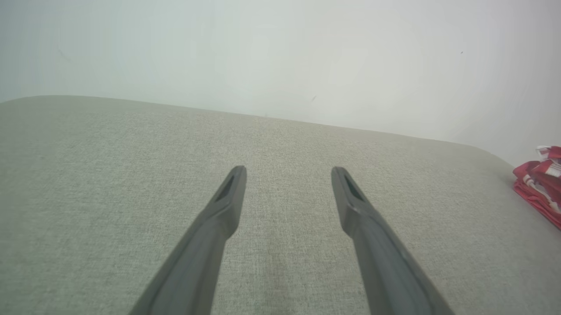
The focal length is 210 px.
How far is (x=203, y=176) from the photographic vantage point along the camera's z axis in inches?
8.76

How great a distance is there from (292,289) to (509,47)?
2.930 ft

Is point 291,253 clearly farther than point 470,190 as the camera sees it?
No

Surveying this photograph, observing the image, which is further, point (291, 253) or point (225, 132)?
point (225, 132)

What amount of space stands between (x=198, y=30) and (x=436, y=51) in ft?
2.011

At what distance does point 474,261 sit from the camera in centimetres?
20.8

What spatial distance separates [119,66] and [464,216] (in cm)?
70.6

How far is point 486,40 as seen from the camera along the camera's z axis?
0.562 meters

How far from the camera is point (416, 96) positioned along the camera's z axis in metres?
0.633

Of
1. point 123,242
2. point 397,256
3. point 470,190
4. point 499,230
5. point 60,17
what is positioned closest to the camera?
point 397,256

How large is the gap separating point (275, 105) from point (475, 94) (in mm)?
640

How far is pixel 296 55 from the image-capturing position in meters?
0.522

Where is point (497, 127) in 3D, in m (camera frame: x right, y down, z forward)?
(0.788, -0.139, 0.752)

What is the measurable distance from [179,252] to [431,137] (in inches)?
34.14

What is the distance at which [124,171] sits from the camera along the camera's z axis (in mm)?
209

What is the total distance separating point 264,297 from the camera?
147 millimetres

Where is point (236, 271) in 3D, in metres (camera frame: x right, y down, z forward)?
(-0.034, 0.078, 0.156)

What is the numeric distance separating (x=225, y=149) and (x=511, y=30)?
0.847 metres

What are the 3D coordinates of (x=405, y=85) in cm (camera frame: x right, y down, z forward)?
(35.3, -23.3, 60.6)

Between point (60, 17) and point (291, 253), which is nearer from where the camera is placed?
point (291, 253)

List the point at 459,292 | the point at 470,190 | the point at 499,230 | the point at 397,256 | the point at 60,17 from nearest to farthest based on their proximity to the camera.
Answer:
the point at 397,256, the point at 459,292, the point at 499,230, the point at 470,190, the point at 60,17

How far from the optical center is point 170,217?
17.8cm

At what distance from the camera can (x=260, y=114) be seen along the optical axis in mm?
596
